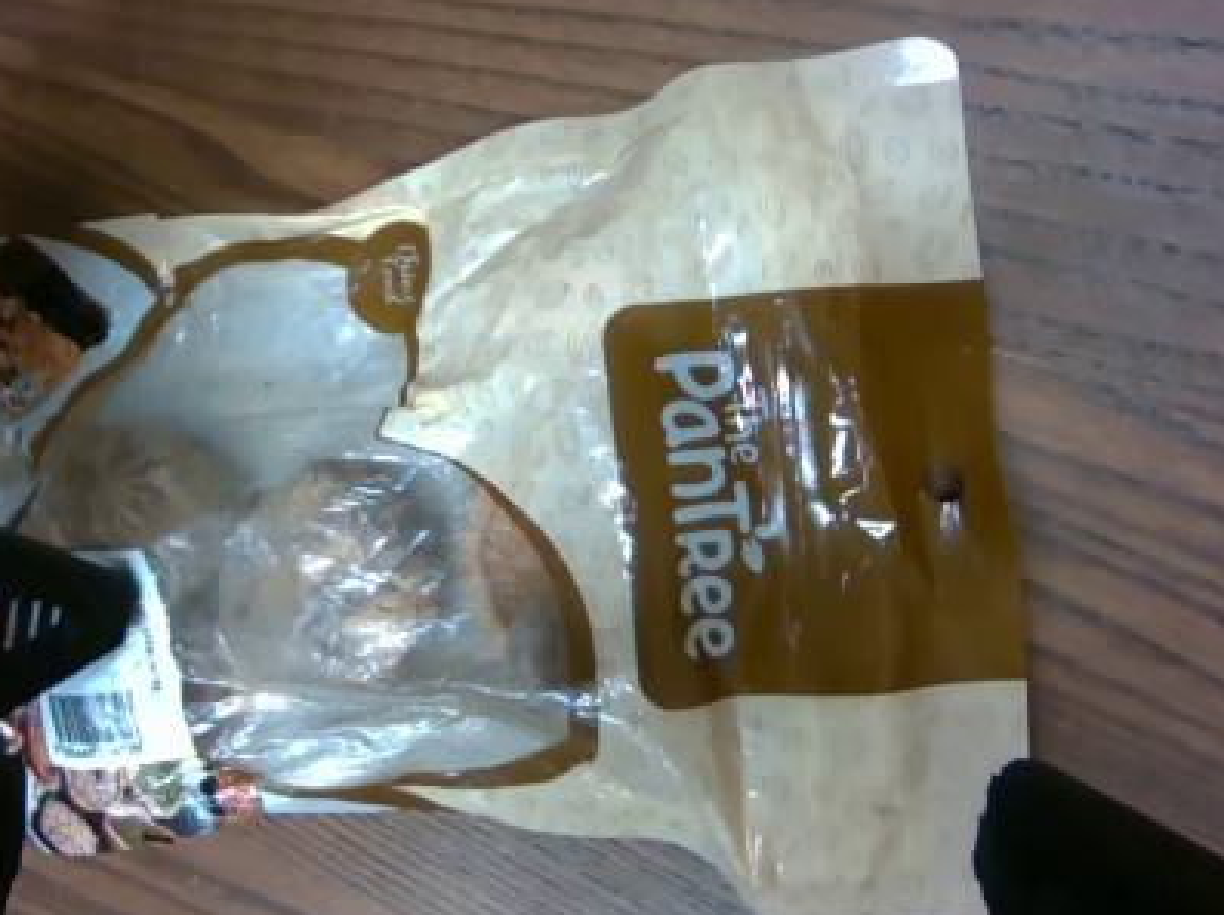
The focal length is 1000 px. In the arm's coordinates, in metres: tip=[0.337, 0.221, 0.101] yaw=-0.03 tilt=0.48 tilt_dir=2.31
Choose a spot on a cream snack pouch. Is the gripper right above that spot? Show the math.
Cream snack pouch: at (525, 429)
Going straight down, the gripper lands at: (688, 578)
Offset right in the image ≈ -0.032 m
Offset up in the image ≈ 0.027 m
Image right, in the arm's axes = (cos(yaw), sin(yaw)) = (cos(-0.03), sin(-0.03)) = (1.000, -0.030)
Image up, in the arm's axes = (-sin(yaw), cos(yaw)) = (0.030, 1.000)
Move = offset right × image right + offset up × image up = -0.032 × (1.000, -0.030) + 0.027 × (0.030, 1.000) = (-0.031, 0.028) m
New position = tip + move = (0.337, 0.221) + (-0.031, 0.028) = (0.306, 0.249) m
Length of the move = √((-0.031)² + 0.028²) = 0.042 m
Lined up (within 0.02 m)? 0.042 ≥ 0.02, so no
